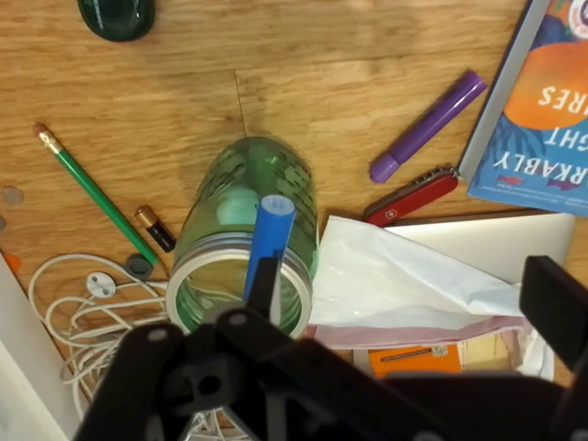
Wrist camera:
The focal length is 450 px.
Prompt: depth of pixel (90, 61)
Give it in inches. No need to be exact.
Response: 14in

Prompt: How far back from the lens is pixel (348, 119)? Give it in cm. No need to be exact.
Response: 38cm

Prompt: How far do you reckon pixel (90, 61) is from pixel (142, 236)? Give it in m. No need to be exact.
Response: 0.16m

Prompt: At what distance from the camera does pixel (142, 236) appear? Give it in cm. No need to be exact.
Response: 44cm

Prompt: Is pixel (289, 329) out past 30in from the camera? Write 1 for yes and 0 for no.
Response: 0

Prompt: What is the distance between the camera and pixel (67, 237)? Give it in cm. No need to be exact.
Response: 45cm

